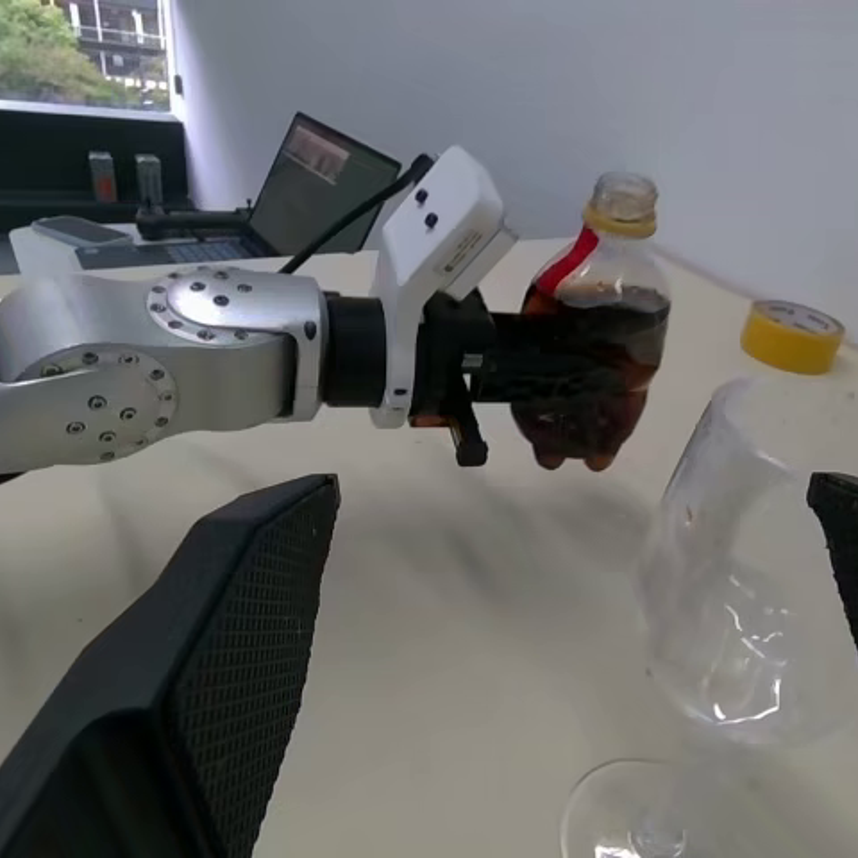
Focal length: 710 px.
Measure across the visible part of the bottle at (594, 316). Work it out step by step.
Physical size ≈ 13.2 cm
Opposite edges: (580, 458), (610, 173)
Size in pixels = √((610 - 580)² + (458 - 173)²) = 287 px
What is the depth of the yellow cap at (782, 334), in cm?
61.3
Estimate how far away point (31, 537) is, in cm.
32.0
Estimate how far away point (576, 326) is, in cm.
30.2
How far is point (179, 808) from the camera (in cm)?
5.9
